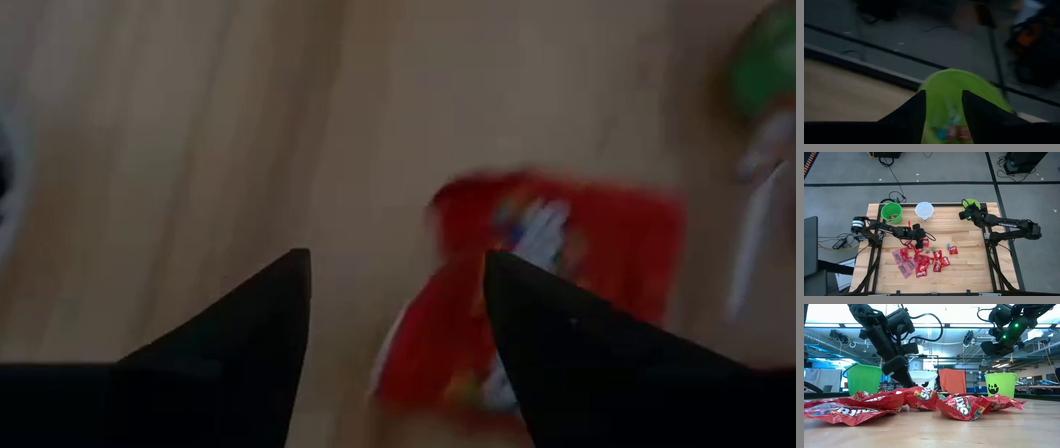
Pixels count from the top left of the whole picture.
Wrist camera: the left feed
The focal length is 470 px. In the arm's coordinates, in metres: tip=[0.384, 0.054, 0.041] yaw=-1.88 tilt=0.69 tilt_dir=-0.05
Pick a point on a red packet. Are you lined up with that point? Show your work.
Red packet: pixel (546, 241)
Spot straight below the gripper: (417, 289)
Gap right in the picture: about 0.036 m
Gap up in the picture: about 0.012 m
Picture right, in the arm's axes = (cos(yaw), sin(yaw)) = (cos(-1.88), sin(-1.88)) = (-0.304, -0.953)
Picture up, in the arm's axes = (-sin(yaw), cos(yaw)) = (0.953, -0.304)
Move = gap right * picture right + gap up * picture up = 0.036 * (-0.304, -0.953) + 0.012 * (0.953, -0.304) = (0.000, -0.038) m
Target = tip + move = (0.384, 0.054) + (0.000, -0.038) = (0.384, 0.016) m
Length of the move = sqrt(0.000^2 + (-0.038)^2) = 0.038 m
Lined up (within 0.02 m)? 0.038 >= 0.02, so no
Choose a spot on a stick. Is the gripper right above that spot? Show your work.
Stick: pixel (772, 67)
Spot straight below the gripper: (417, 289)
Gap right in the picture: about 0.097 m
Gap up in the picture: about 0.054 m
Picture right, in the arm's axes = (cos(yaw), sin(yaw)) = (cos(-1.88), sin(-1.88)) = (-0.304, -0.953)
Picture up, in the arm's axes = (-sin(yaw), cos(yaw)) = (0.953, -0.304)
Move = gap right * picture right + gap up * picture up = 0.097 * (-0.304, -0.953) + 0.054 * (0.953, -0.304) = (0.022, -0.109) m
Target = tip + move = (0.384, 0.054) + (0.022, -0.109) = (0.406, -0.055) m
Length of the move = sqrt(0.022^2 + (-0.109)^2) = 0.111 m
Lined up (within 0.02 m)? 0.111 >= 0.02, so no
